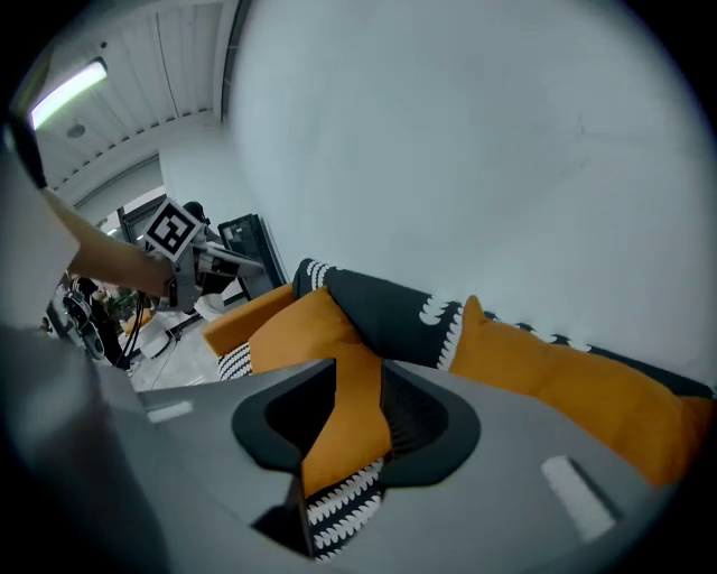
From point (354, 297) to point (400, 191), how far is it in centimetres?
31.1

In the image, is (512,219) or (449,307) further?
(449,307)

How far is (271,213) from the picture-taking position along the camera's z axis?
3.542ft

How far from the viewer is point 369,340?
0.469 meters

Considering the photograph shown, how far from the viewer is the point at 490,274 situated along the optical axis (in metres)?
0.246

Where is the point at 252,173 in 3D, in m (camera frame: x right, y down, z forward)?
(-0.890, -0.942, 1.116)

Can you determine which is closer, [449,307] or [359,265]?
[449,307]

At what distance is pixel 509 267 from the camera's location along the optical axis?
0.712 ft

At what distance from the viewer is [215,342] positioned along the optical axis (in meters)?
0.664

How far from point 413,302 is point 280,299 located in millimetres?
730

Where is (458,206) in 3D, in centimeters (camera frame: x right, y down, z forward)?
(16.5, -13.3, 24.4)

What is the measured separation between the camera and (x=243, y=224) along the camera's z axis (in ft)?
4.279

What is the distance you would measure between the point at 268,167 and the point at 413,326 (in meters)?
1.121

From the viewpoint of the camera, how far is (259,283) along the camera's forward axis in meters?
1.534

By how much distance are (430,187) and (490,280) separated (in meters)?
0.193

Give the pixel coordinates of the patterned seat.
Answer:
(341, 505)

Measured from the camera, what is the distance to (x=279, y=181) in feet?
2.480

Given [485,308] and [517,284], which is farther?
[485,308]
